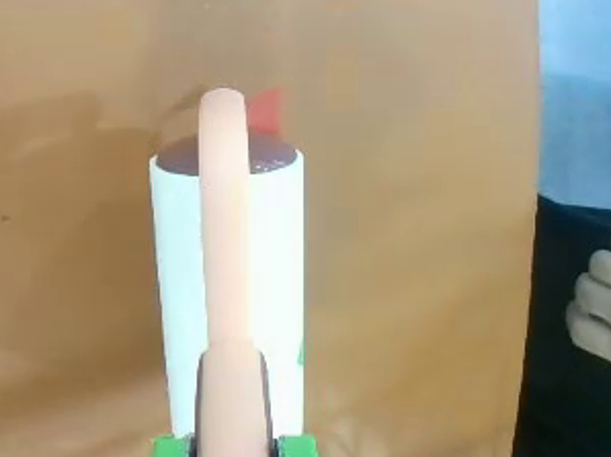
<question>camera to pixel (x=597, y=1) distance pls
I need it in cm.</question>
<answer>157.1cm.</answer>
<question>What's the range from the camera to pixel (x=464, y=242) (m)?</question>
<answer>0.345m.</answer>
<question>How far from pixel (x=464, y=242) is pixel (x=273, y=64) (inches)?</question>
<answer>5.3in.</answer>
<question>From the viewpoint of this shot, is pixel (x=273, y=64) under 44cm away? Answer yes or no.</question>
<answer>Yes.</answer>
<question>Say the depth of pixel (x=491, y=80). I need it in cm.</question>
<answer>32.7cm.</answer>
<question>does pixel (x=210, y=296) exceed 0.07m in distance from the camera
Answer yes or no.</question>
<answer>Yes.</answer>
